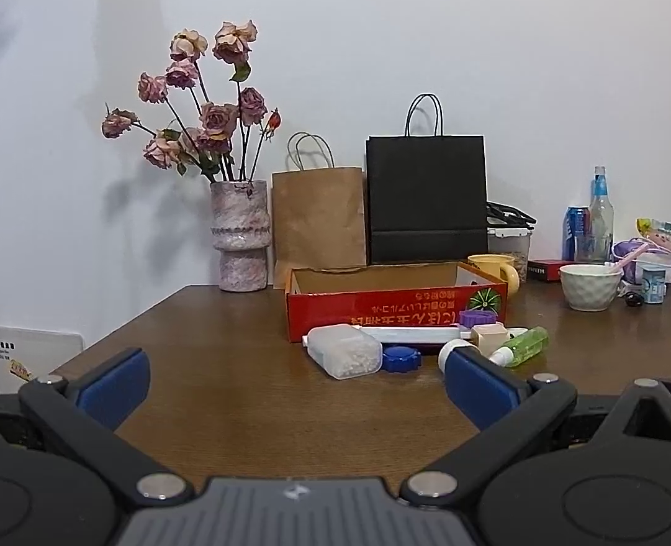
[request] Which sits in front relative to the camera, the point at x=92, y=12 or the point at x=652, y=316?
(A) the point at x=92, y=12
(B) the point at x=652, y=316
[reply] B
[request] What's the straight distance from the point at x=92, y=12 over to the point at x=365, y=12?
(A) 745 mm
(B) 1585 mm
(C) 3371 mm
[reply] A
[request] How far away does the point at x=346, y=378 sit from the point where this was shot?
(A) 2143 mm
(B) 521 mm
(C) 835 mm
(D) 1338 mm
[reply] B
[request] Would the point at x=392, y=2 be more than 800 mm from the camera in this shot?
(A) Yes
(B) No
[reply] A
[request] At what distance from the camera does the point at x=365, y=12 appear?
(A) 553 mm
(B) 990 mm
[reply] B
